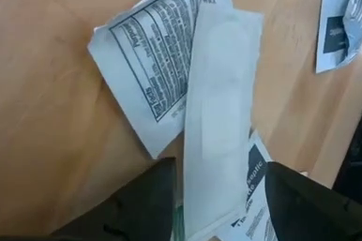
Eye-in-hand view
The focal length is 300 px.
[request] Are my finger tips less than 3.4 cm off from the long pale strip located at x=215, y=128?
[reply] Yes
